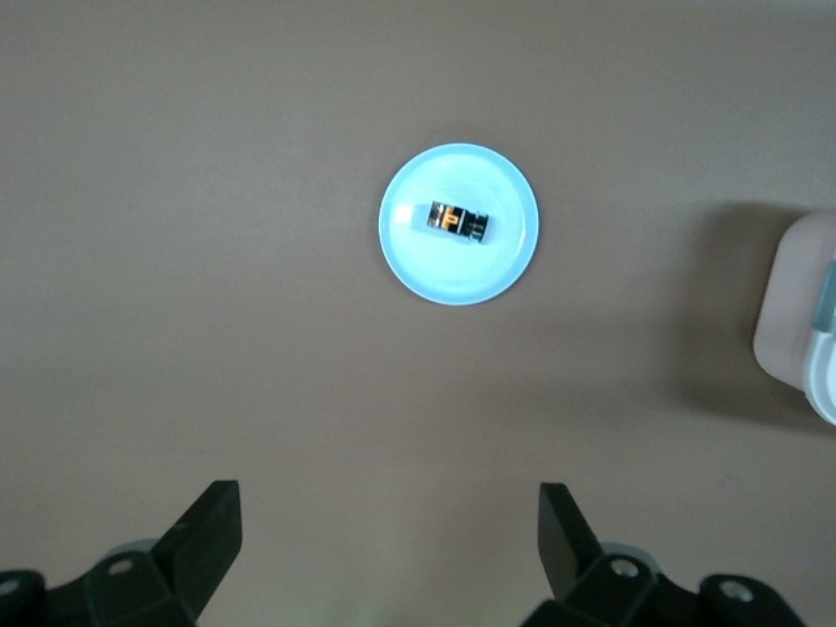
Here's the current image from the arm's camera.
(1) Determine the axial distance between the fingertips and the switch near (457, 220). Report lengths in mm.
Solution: 418
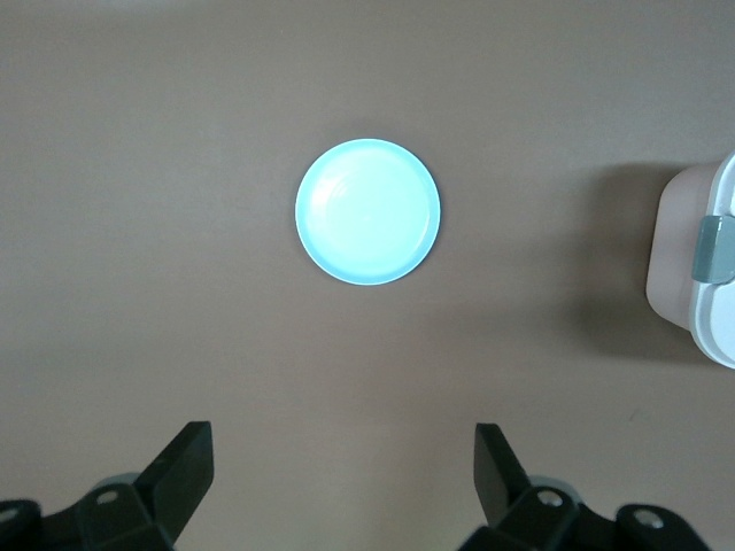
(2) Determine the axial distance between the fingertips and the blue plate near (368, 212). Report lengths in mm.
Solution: 426
